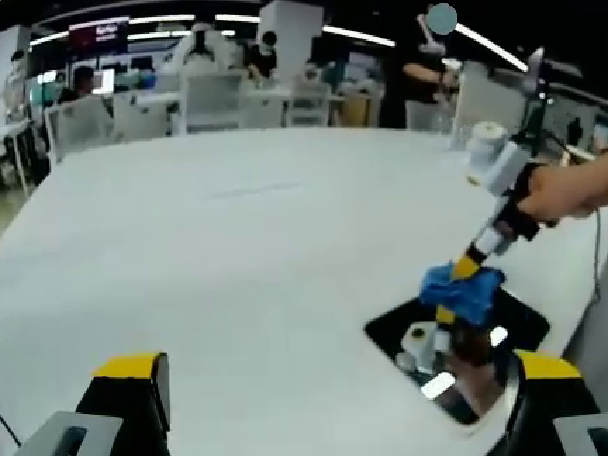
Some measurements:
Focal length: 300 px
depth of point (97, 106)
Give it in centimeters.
about 179.1 centimeters

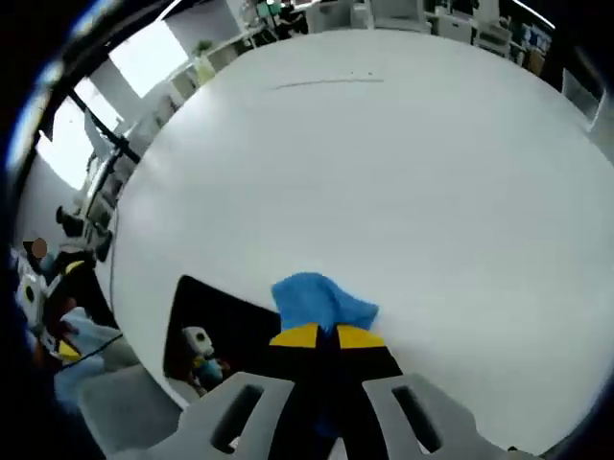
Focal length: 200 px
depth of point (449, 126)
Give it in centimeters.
about 21.1 centimeters

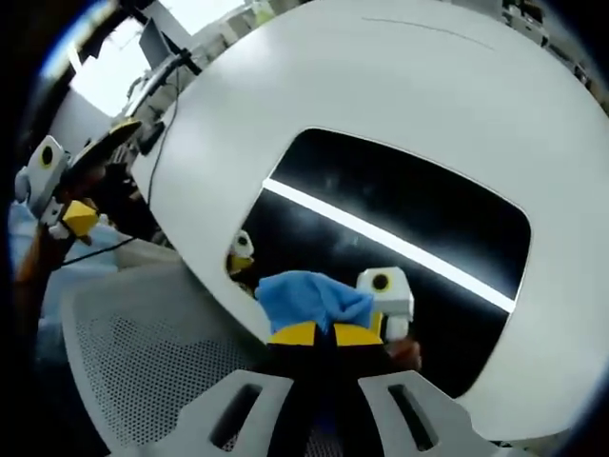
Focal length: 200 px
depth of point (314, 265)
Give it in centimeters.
about 14.4 centimeters

